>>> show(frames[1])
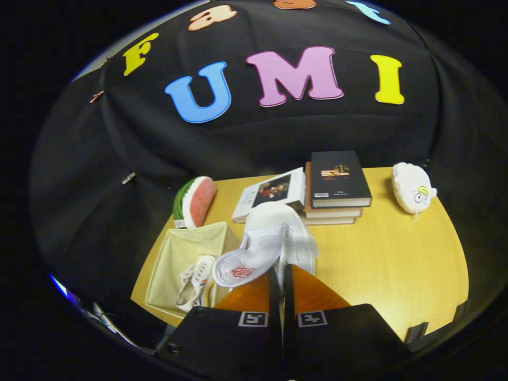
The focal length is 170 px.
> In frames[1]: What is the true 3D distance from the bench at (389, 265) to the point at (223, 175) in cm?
roughly 87.6 cm
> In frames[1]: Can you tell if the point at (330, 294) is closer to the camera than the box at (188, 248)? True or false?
true
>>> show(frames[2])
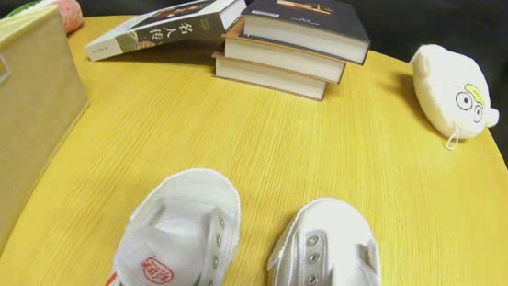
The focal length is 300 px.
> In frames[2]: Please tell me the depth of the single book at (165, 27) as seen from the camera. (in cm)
roughly 40.4 cm
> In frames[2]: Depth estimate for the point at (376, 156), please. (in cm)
roughly 36.0 cm
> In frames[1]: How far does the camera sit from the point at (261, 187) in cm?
roughly 63.0 cm
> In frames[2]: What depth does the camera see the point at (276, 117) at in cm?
roughly 39.2 cm
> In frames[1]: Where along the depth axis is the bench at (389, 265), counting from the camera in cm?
roughly 30.4 cm
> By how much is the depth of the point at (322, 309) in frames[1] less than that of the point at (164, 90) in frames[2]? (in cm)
35.3 cm
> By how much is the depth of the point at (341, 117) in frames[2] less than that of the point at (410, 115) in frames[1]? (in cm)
7.2 cm
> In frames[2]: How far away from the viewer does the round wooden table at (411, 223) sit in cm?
roughly 28.9 cm
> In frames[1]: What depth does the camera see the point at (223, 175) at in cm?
roughly 94.1 cm
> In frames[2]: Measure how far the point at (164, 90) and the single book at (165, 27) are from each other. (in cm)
roughly 11.2 cm
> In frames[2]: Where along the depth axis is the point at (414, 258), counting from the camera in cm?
roughly 25.6 cm
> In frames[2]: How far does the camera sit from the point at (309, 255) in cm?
roughly 19.4 cm
